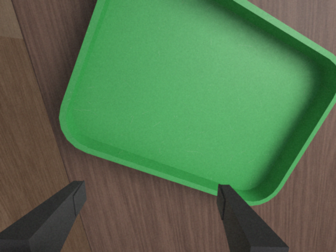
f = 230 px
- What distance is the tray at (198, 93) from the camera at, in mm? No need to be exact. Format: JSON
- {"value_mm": 243}
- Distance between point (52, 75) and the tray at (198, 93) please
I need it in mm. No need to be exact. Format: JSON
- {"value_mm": 147}
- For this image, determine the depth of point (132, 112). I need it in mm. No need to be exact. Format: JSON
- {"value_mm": 238}
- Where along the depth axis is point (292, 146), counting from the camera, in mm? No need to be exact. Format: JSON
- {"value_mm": 269}
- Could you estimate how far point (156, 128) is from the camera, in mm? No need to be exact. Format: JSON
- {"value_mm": 247}
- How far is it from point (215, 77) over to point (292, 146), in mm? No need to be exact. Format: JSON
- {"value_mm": 127}
